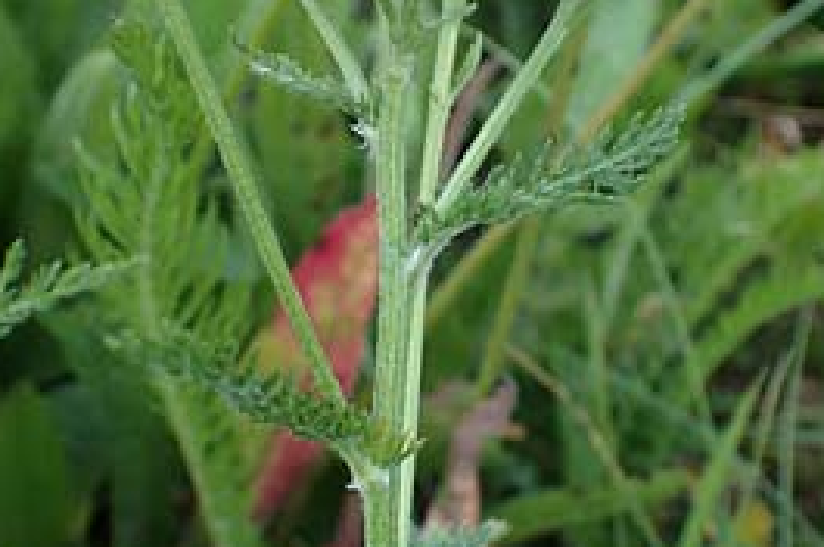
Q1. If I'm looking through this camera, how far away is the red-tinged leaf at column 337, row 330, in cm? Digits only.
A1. 32.2

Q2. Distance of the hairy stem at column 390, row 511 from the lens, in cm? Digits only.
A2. 23.9

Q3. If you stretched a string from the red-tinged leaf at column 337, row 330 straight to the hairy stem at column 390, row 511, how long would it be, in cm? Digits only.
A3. 8.4

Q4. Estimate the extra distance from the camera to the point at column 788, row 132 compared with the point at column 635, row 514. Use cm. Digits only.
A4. 9.5

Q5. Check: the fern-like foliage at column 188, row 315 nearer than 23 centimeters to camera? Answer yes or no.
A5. No.

